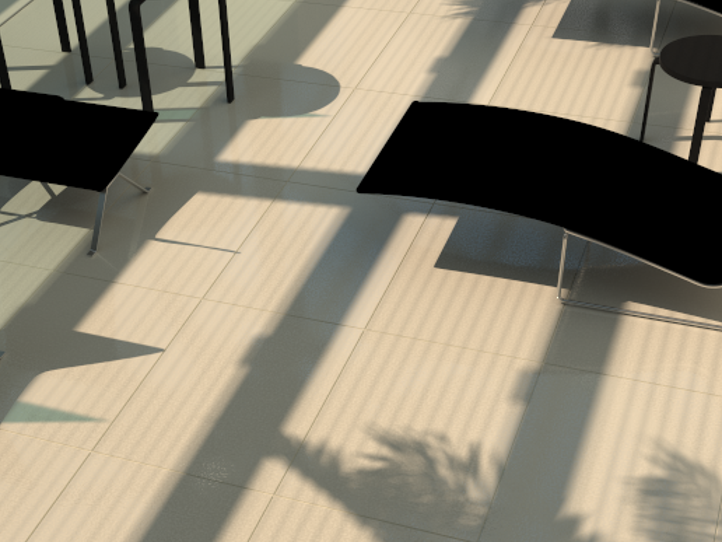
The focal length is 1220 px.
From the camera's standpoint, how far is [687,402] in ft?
17.0

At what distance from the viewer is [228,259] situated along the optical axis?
6.13 m

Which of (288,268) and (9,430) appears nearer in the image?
(9,430)

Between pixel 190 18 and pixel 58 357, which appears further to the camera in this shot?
pixel 190 18

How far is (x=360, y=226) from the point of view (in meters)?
6.36

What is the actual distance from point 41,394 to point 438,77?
350 cm

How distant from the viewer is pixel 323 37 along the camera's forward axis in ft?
27.0

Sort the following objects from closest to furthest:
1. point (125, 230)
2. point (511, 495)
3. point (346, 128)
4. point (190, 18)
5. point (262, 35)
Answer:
point (511, 495)
point (125, 230)
point (346, 128)
point (190, 18)
point (262, 35)

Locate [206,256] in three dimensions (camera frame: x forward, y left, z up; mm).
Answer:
(6150, 778, 67)

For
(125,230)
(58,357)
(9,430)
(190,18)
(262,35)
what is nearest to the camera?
(9,430)

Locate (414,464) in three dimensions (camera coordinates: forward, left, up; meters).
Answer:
(4.89, -0.22, -0.78)

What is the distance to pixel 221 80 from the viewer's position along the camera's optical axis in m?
7.77

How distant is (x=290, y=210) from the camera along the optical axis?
6.49 metres

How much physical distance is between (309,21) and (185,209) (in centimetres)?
241

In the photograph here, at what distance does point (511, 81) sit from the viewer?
7638 millimetres

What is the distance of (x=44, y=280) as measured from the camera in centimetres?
601

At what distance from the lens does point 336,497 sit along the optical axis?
4.73m

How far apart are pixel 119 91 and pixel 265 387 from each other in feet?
10.1

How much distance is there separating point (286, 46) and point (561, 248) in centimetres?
281

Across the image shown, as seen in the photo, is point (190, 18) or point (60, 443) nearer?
point (60, 443)

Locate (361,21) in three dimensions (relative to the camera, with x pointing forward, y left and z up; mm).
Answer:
(8422, 9, 1630)

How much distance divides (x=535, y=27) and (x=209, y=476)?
450 cm

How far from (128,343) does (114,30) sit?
2649 millimetres
